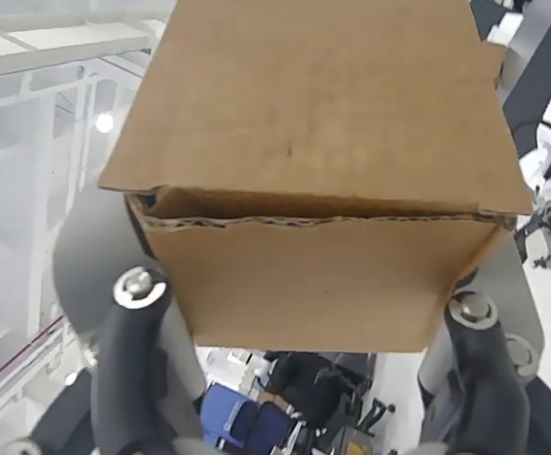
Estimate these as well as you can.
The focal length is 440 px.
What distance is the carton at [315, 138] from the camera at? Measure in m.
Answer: 0.085 m
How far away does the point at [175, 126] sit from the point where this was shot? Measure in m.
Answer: 0.087 m
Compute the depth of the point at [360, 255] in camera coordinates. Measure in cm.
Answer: 9.0 cm
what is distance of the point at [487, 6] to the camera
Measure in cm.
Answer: 334.8 cm
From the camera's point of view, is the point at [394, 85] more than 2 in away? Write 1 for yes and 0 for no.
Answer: 1
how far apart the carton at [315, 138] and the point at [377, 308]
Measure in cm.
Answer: 5.0 cm
